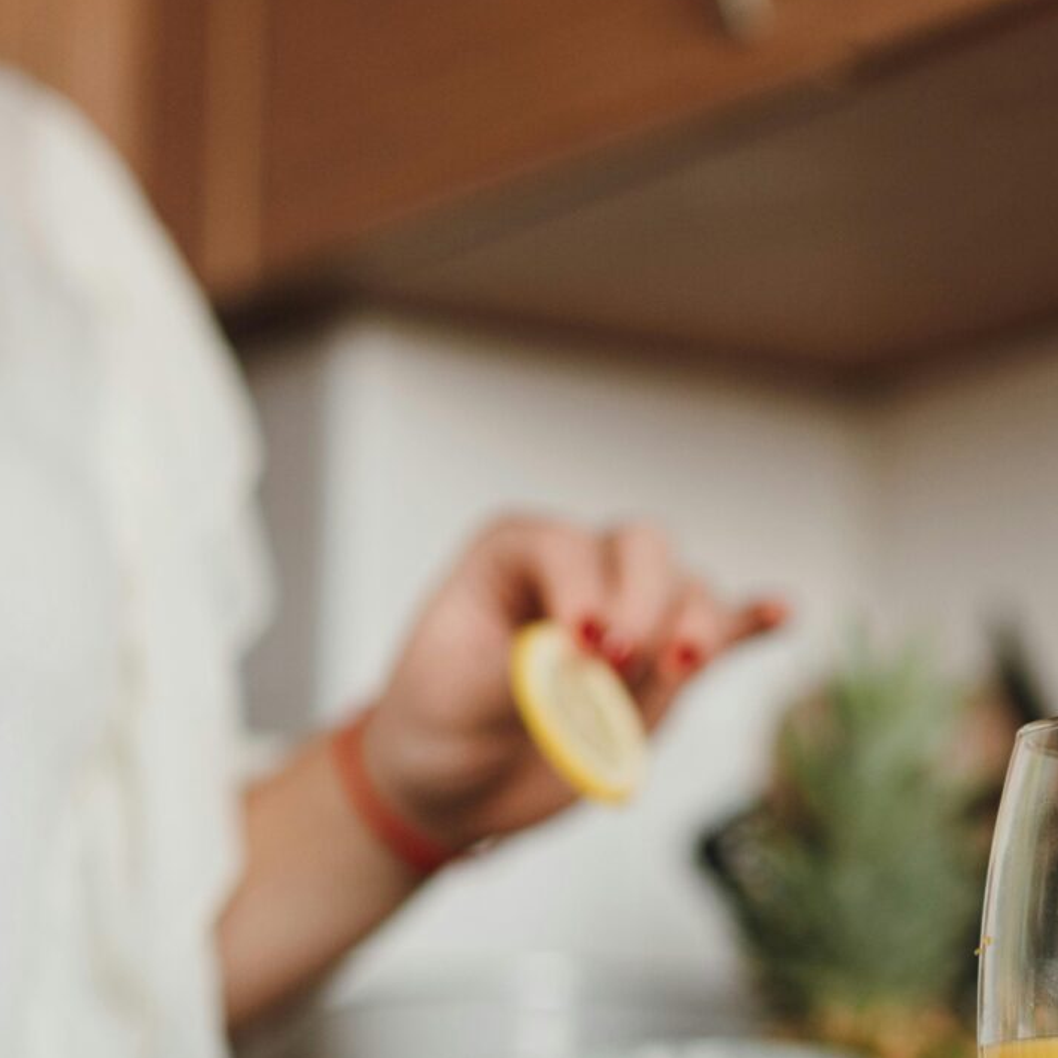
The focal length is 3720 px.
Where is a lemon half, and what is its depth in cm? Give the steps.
Pixel: (577, 714)
Edge pixels: (525, 628), (629, 796)
Size in pixels = sqrt((629 - 525)**2 + (796 - 628)**2) = 198 px
Real size ~ 5.6 cm
Depth = focal length * real size / size in pixels = 3720 * 5.6 / 198 = 105.2 cm
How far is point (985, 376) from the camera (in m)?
1.749
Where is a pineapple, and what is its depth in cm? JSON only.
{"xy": [890, 984], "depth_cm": 150.2}
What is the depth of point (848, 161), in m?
1.460
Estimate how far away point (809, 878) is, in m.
1.506
